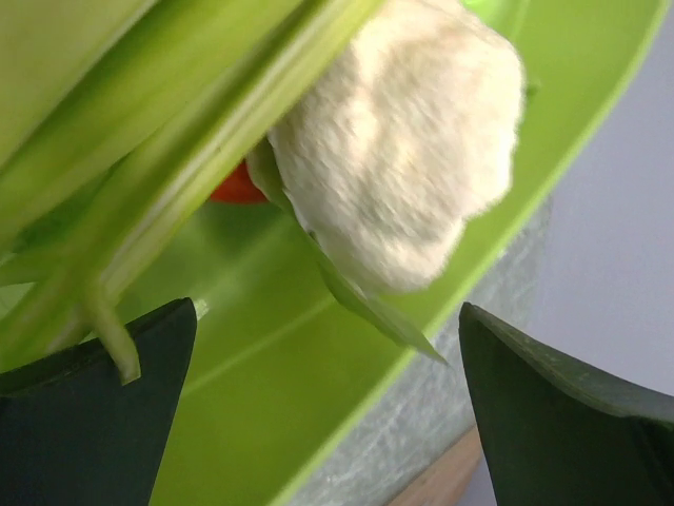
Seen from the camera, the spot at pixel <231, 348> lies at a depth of 19.9 centimeters.
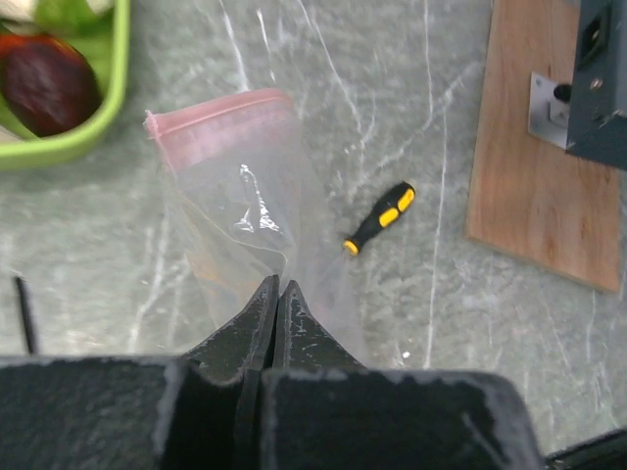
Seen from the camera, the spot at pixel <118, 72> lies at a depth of 32.9 centimeters.
